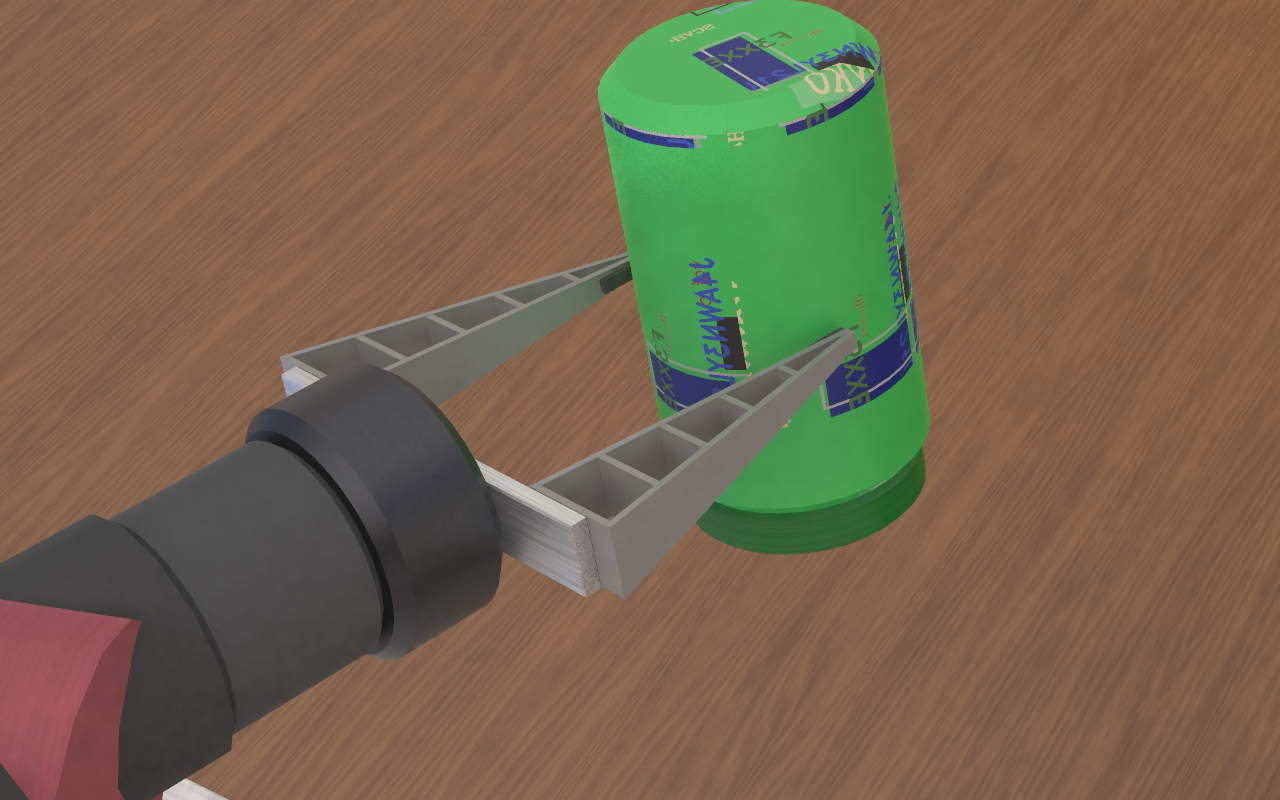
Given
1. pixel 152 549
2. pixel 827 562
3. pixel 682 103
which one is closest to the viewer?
pixel 152 549

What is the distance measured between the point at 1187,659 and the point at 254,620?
4.620 ft

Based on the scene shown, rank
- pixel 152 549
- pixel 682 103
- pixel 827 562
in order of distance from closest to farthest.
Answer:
1. pixel 152 549
2. pixel 682 103
3. pixel 827 562

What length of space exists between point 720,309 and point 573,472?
8.0 cm

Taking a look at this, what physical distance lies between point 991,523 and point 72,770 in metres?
1.518

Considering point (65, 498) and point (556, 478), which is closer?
point (556, 478)

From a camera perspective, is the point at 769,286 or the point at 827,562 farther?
the point at 827,562

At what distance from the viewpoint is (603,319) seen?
2.283m

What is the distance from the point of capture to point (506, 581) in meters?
2.074

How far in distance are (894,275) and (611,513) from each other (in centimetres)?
11.8

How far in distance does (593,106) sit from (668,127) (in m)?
1.714

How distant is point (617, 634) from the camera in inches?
80.26

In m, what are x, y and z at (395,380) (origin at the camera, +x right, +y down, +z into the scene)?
(-0.064, -0.005, 0.751)

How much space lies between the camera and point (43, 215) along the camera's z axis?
2.364 metres

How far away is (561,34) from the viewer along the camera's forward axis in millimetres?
2559

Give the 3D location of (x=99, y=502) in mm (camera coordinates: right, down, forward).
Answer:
(-400, 76, 2125)

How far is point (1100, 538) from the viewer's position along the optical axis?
6.942 feet

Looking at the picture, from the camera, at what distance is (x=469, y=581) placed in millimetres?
750

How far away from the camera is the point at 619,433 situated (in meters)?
2.188

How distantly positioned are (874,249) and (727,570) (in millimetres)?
1289

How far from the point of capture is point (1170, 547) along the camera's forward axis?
6.924ft

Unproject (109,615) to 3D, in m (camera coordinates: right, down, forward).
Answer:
(-0.129, 0.052, 0.696)

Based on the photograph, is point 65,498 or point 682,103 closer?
point 682,103
